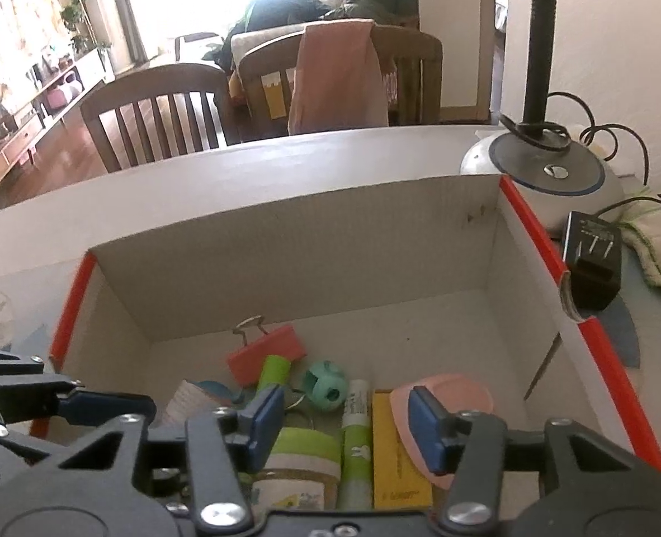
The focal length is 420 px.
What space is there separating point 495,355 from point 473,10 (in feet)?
6.173

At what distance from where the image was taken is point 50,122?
277.4 cm

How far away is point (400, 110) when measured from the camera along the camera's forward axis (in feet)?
3.021

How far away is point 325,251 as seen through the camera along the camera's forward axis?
0.269 metres

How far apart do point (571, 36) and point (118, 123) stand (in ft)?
3.483

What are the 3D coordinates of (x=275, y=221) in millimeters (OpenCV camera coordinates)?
(-33, -28, 250)

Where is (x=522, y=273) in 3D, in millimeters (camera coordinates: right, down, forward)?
(110, 2, 224)

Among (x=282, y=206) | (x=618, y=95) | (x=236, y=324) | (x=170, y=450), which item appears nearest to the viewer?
(x=170, y=450)

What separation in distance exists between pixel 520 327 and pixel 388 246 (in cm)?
9.9

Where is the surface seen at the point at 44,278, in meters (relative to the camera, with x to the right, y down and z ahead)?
(-0.334, 0.006, 0.404)

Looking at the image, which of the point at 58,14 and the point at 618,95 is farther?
the point at 58,14

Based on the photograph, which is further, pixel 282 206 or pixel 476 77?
pixel 476 77

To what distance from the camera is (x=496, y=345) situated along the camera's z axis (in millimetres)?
270

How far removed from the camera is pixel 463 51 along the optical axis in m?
1.726

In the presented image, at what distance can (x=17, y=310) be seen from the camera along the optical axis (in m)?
0.375

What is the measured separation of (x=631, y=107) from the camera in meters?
0.442

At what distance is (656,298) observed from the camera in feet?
0.902

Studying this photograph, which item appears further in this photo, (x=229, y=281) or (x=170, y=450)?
(x=229, y=281)

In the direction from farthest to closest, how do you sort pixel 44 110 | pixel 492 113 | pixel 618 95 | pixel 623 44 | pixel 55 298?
pixel 44 110, pixel 492 113, pixel 618 95, pixel 623 44, pixel 55 298

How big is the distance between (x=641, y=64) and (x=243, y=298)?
22.49 inches

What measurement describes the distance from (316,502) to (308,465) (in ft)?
0.059

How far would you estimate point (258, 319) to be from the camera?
305mm

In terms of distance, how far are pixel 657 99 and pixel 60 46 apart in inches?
174.30
